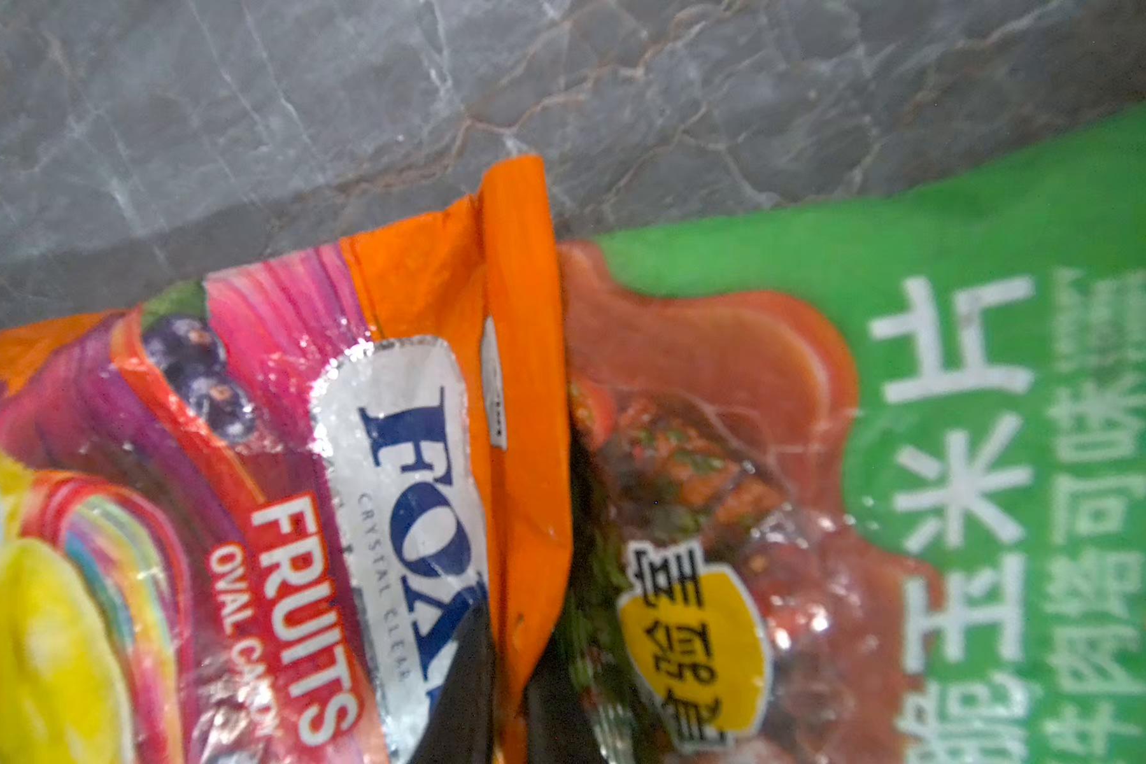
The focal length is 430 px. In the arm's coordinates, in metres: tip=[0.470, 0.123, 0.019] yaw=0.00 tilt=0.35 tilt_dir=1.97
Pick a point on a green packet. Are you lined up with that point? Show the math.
Green packet: at (861, 380)
Spot straight below the gripper: (505, 626)
Gap right in the picture ≈ 0.051 m
Gap up in the picture ≈ 0.056 m
Picture right, in the arm's axes = (cos(yaw), sin(yaw)) = (cos(0.00), sin(0.00)) = (1.000, 0.000)
Picture up, in the arm's axes = (-sin(yaw), cos(yaw)) = (0.000, 1.000)
Move = gap right × picture right + gap up × picture up = 0.051 × (1.000, 0.000) + 0.056 × (0.000, 1.000) = (0.051, 0.056) m
New position = tip + move = (0.470, 0.123) + (0.051, 0.056) = (0.521, 0.179) m
Length of the move = √(0.051² + 0.056²) = 0.076 m
Lined up (within 0.02 m)? 0.076 ≥ 0.02, so no
